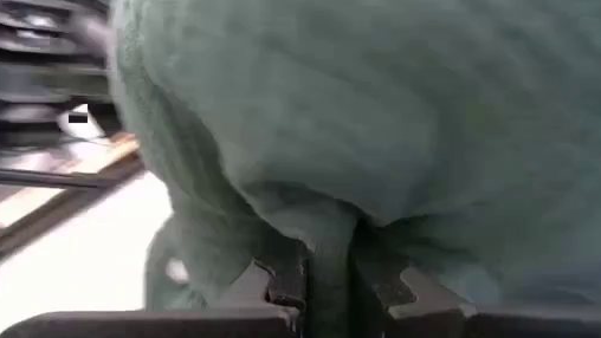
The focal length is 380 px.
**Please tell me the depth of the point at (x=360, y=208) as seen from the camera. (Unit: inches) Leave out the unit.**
3.1

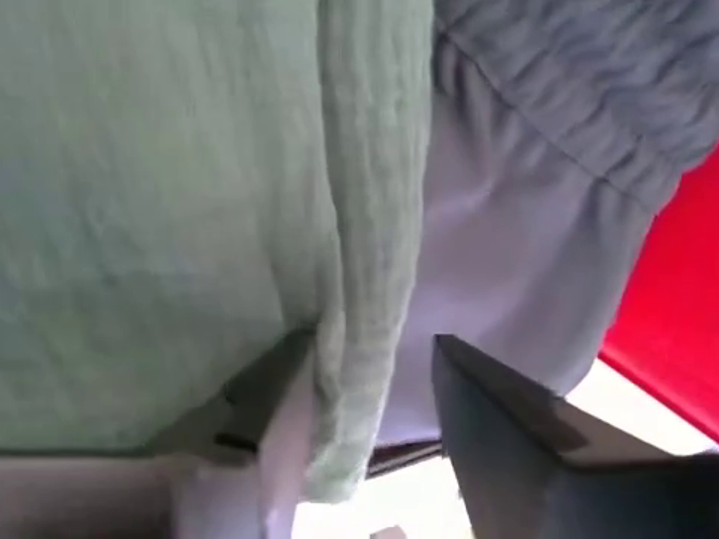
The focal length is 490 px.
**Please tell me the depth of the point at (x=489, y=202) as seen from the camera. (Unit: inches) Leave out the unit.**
5.3

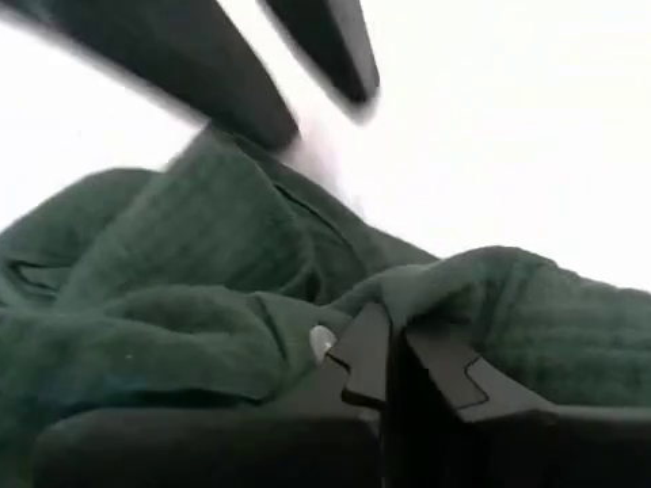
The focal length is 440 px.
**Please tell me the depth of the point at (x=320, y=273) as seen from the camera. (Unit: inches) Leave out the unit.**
4.9

